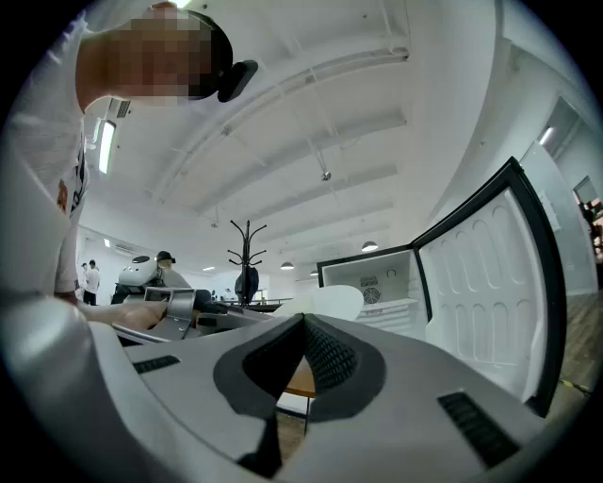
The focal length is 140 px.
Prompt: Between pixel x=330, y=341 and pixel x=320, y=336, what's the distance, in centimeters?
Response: ~1.0 centimeters

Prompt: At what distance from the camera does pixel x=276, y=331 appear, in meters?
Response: ~0.075 meters

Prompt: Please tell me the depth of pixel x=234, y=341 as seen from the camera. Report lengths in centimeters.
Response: ~5.8 centimeters

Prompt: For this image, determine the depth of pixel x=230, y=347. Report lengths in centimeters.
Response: ~5.3 centimeters

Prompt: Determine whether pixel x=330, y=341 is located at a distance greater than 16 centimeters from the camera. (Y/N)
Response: N

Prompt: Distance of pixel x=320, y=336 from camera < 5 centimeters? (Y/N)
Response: N

